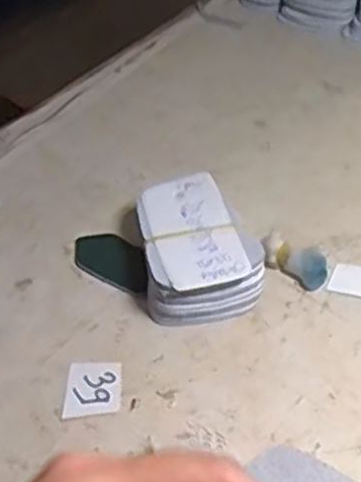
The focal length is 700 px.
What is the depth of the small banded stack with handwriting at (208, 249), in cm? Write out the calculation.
Opposite edges: (198, 172), (198, 324)
Physical size ≈ 10.2 cm
Apparent size = 324 − 172 = 152 px
Depth = focal length × physical size / apparent size = 700 × 10.2 / 152 = 47.0 cm
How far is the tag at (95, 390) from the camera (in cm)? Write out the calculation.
Opposite edges: (65, 391), (121, 390)
Physical size ≈ 3.4 cm
Apparent size = √((121 − 65)² + (391 − 390)²) = 56 px
Depth = focal length × physical size / apparent size = 700 × 3.4 / 56 = 42.5 cm
